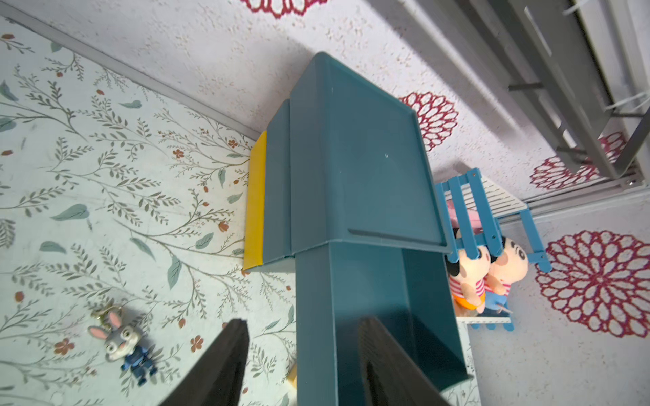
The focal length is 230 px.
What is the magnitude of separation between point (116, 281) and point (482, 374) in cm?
87.8

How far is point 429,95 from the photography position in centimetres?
38.8

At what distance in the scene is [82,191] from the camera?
278 mm

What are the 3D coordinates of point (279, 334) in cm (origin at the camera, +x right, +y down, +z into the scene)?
(-4.6, 19.3, 35.1)

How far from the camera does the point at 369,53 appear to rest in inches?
13.17

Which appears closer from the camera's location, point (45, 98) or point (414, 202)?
point (414, 202)

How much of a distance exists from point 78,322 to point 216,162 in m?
0.249

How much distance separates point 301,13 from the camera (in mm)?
298

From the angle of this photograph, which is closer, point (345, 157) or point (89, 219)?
point (345, 157)

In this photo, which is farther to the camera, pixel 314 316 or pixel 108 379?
pixel 108 379

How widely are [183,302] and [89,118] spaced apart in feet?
0.868

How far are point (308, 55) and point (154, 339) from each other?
1.349ft

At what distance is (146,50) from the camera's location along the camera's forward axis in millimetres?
350

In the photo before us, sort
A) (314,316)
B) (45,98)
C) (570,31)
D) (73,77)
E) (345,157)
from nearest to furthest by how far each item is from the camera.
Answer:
1. (314,316)
2. (345,157)
3. (570,31)
4. (45,98)
5. (73,77)

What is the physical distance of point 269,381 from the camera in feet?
1.068

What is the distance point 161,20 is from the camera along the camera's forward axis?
0.315 m

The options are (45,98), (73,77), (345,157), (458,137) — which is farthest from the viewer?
(458,137)

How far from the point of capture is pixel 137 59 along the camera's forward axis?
1.186ft

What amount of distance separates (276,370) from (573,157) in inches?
20.14

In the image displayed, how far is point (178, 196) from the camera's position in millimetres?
335

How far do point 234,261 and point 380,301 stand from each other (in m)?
0.216

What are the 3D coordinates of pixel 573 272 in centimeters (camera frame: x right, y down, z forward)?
(64.4, 16.4, 55.0)

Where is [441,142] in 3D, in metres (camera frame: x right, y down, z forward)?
(0.282, -0.116, 0.480)
